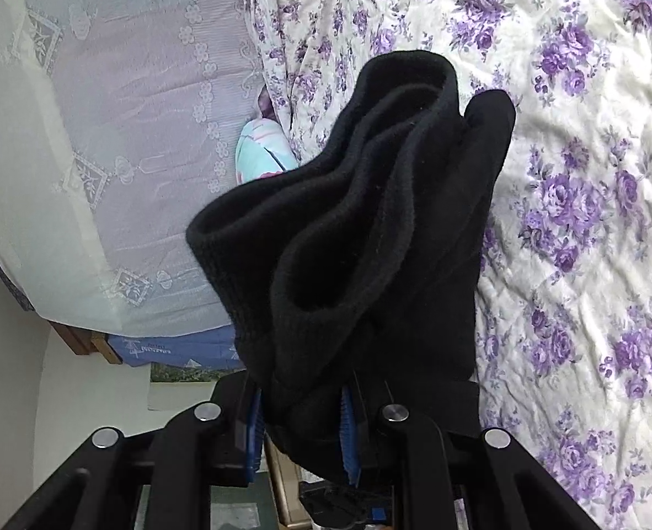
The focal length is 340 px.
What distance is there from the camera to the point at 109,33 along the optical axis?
0.516 m

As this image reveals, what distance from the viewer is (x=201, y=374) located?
1.897m

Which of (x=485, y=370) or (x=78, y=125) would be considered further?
(x=78, y=125)

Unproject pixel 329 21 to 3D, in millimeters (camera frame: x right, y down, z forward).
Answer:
(13, -416, 474)

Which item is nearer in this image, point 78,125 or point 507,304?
point 507,304

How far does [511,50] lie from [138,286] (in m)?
1.260

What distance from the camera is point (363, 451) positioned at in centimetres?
6.9

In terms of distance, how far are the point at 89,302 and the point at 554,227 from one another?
1.459m

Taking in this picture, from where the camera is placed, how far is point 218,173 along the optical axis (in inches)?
35.88

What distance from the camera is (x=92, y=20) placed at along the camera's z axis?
47.2cm

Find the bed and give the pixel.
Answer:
(603, 135)

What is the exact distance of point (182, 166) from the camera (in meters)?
0.859

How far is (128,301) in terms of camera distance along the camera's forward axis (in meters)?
1.143

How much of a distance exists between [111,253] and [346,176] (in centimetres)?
114.7

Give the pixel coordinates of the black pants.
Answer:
(355, 240)

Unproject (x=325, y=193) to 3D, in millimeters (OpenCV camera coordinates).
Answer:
(0, -19, 90)

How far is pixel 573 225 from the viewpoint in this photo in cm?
15.7

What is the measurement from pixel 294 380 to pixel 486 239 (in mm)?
205

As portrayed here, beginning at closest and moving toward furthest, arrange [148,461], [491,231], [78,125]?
[148,461] → [491,231] → [78,125]
